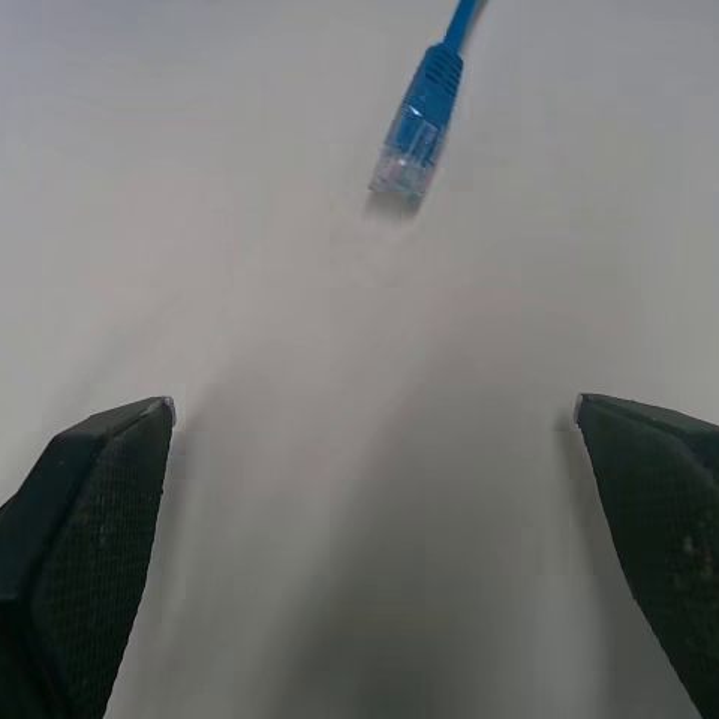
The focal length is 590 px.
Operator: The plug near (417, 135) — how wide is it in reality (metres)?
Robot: Around 0.012 metres across.
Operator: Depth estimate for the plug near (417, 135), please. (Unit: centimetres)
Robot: I'd estimate 13.2 centimetres.
